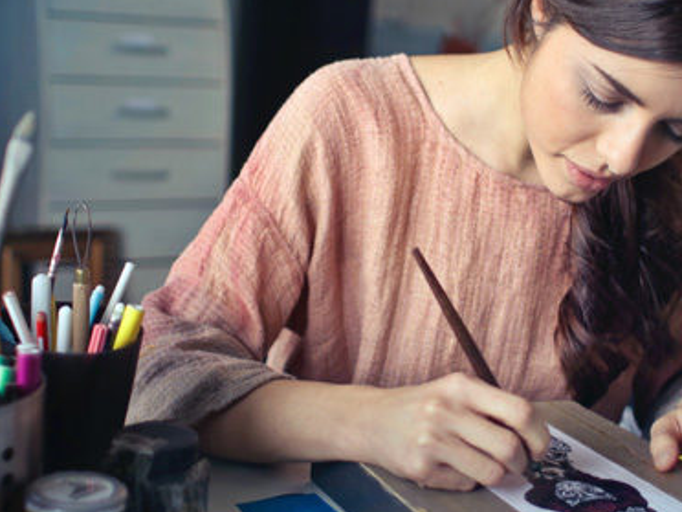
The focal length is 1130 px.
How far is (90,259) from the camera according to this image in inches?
35.9

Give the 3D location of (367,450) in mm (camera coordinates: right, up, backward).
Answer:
(21, -152, -887)

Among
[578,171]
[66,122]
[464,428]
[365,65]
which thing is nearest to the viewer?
[464,428]

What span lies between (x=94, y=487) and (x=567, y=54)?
0.58m

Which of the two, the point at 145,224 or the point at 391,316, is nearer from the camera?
the point at 391,316

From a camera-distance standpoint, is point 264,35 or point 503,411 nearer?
point 503,411

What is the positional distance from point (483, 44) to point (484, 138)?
196cm

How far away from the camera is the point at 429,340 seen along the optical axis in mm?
1279

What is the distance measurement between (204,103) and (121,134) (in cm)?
26

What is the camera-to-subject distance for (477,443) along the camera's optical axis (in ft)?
2.77

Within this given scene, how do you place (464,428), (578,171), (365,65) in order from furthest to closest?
1. (365,65)
2. (578,171)
3. (464,428)

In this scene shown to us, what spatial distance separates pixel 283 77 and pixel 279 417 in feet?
8.64

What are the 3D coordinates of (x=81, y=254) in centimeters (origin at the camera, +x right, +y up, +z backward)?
(-22, 0, -97)

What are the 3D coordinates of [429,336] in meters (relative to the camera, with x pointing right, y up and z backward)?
(0.10, -0.09, -1.28)

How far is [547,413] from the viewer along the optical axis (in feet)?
3.44

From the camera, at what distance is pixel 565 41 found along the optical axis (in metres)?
1.01

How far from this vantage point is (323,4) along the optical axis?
3445 mm

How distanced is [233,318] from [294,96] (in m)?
0.28

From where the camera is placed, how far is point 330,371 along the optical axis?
4.31ft

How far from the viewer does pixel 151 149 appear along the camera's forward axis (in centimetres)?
326

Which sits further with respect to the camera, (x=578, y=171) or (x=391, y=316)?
(x=391, y=316)

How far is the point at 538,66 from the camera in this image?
106cm

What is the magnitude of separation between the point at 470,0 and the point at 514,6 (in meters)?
2.10
